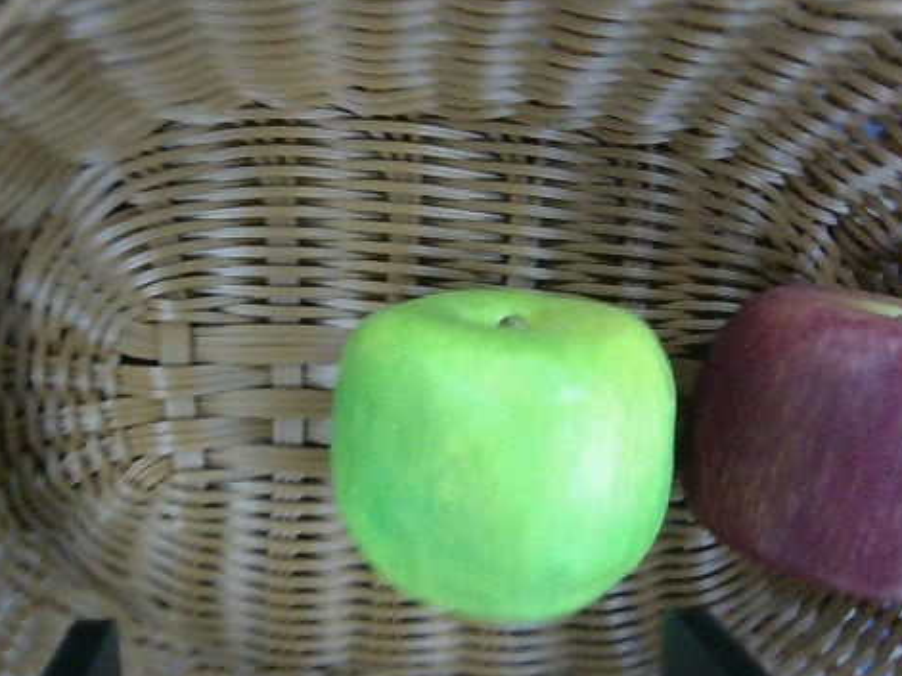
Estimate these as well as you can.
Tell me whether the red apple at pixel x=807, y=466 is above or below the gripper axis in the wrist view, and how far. Up 1.8cm
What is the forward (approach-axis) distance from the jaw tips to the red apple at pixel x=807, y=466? 4.7cm
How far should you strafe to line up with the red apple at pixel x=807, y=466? Right 10.0cm
